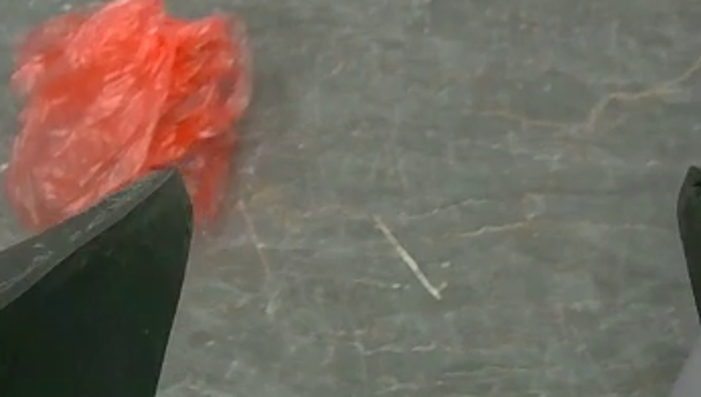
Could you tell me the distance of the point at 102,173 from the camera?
51.7 cm

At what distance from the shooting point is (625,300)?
54.6cm

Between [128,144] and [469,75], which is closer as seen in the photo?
[128,144]

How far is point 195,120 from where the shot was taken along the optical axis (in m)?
0.547

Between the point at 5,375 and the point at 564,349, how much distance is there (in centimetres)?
47.1

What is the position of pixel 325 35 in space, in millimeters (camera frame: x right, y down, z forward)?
(-18, -124, 659)

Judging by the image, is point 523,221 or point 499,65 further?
point 499,65

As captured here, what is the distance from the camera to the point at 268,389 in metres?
0.518

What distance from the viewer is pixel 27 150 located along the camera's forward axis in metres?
0.547

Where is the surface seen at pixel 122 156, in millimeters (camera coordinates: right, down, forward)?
(-129, -25, 518)

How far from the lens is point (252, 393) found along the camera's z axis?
1.692 feet

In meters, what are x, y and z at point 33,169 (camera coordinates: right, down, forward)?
(-0.186, -0.019, 0.542)

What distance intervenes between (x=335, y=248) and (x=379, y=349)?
0.072 m

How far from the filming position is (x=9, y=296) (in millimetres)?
96

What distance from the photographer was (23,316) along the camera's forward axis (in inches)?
3.80

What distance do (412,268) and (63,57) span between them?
0.250m

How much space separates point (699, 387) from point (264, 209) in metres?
0.284

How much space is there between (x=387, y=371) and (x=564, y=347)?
0.106 metres

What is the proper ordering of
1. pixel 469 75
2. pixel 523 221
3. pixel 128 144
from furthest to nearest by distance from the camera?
pixel 469 75 > pixel 523 221 > pixel 128 144

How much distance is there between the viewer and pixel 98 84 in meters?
0.526

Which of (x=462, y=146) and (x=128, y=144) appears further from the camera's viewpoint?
(x=462, y=146)

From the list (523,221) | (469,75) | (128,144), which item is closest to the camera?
(128,144)

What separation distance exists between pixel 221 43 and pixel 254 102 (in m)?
0.085
